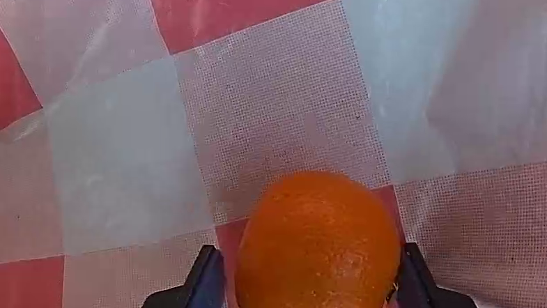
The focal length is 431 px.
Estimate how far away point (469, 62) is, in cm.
9.7
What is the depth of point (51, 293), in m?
0.121
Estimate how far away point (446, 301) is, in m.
0.088
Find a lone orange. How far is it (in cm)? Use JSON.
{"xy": [318, 261], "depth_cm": 8.9}
